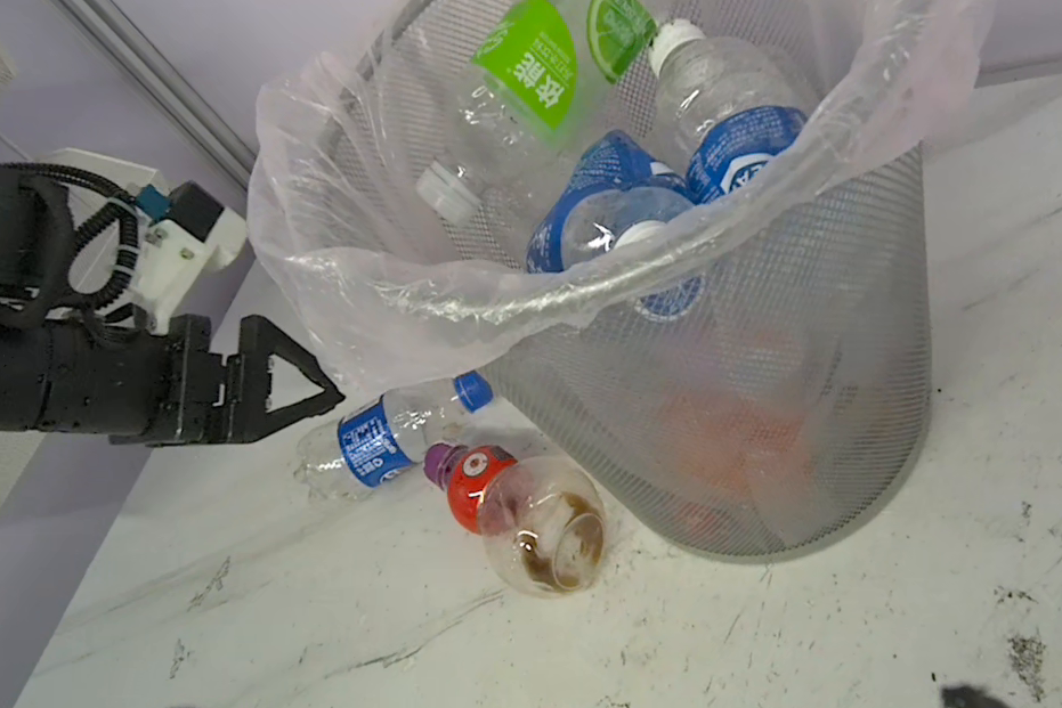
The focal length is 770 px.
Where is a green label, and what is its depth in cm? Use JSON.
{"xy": [526, 50], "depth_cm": 36.6}
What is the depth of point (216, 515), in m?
0.68
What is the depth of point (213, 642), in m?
0.59
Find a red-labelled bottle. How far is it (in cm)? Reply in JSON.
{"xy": [533, 506], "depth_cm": 50.7}
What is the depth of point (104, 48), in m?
0.80
